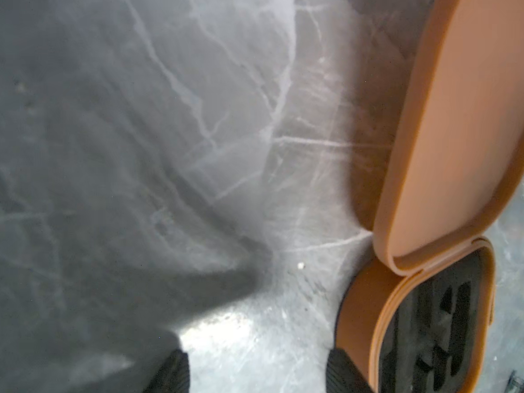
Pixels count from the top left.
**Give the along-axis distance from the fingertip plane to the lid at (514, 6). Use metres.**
0.054 metres

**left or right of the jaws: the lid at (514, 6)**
right

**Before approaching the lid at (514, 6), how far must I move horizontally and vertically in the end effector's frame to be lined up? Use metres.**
0.084 metres to the right, 0.095 metres up

